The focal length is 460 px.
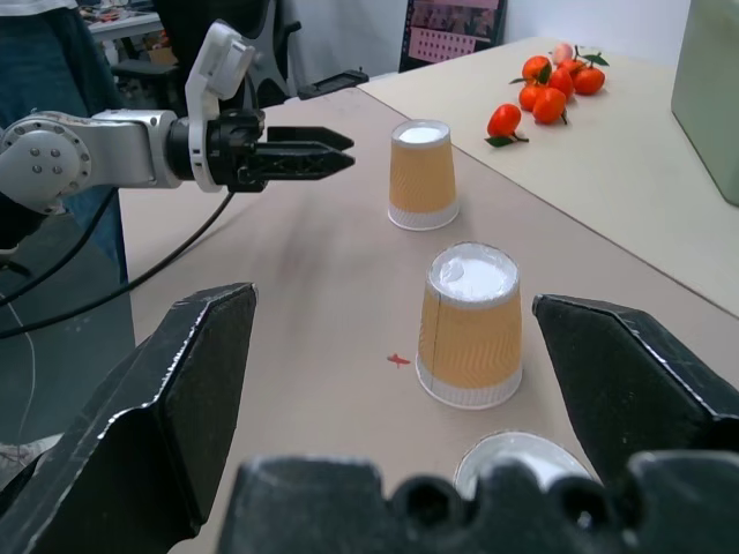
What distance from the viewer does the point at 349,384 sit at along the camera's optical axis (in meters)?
0.322

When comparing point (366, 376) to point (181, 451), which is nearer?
point (181, 451)

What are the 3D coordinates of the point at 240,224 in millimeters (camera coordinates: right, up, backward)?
(-129, 56, -494)

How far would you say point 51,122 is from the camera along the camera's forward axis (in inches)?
12.81

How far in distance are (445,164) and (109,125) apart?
10.75 inches

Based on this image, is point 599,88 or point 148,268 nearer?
point 148,268

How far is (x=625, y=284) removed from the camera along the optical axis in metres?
0.366

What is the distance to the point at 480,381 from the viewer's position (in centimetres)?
27.7

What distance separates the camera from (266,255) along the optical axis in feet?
1.471

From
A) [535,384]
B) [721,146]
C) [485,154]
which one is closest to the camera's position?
[535,384]

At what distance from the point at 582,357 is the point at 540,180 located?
1.515ft

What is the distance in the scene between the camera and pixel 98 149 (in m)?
0.345

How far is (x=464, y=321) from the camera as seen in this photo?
25.3cm

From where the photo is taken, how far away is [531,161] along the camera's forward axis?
21.11 inches

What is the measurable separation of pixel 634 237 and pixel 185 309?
438 mm

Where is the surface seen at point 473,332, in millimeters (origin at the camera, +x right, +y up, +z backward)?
(63, -32, -256)

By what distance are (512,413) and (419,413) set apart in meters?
0.058

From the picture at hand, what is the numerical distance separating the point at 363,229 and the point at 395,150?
0.091 metres

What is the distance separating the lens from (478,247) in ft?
0.911

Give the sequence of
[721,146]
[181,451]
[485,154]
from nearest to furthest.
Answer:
[181,451], [721,146], [485,154]

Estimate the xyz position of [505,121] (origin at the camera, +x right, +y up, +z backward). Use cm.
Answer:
(17.2, 18.4, -54.2)

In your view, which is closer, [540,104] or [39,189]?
[39,189]

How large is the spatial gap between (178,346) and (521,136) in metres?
0.596
